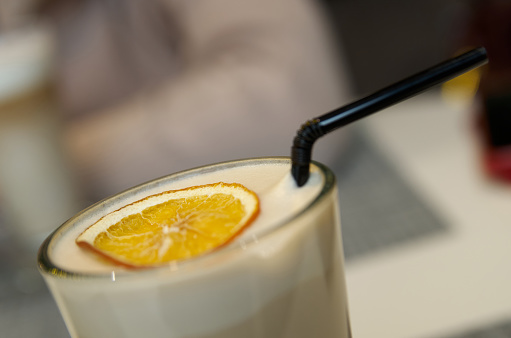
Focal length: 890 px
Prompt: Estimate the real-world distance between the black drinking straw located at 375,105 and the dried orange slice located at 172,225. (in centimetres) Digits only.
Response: 6.2

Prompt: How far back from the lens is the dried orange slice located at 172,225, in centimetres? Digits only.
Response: 23.1

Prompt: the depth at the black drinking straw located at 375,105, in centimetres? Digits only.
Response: 23.8

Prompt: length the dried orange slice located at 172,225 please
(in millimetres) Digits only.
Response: 47

